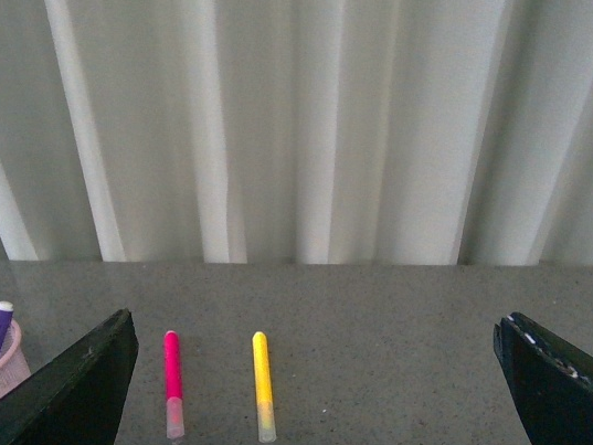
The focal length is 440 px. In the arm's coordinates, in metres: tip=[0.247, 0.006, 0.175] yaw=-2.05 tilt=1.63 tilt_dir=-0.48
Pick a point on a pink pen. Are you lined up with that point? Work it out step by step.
Pink pen: pixel (173, 369)
Going straight down, the gripper lands: below the image
Error right in the image ≈ -0.120 m
Error up in the image ≈ 0.260 m
Image right, in the arm's axes = (cos(yaw), sin(yaw)) = (cos(-2.05), sin(-2.05)) = (-0.461, -0.887)
Image up, in the arm's axes = (-sin(yaw), cos(yaw)) = (0.887, -0.461)
Move = error right · image right + error up · image up = -0.120 · (-0.461, -0.887) + 0.260 · (0.887, -0.461) = (0.286, -0.013) m
Target = tip + move = (0.247, 0.006) + (0.286, -0.013) = (0.533, -0.007) m
Distance to move = √(0.286² + (-0.013)²) = 0.286 m
Lined up (within 0.02 m)? 0.286 ≥ 0.02, so no
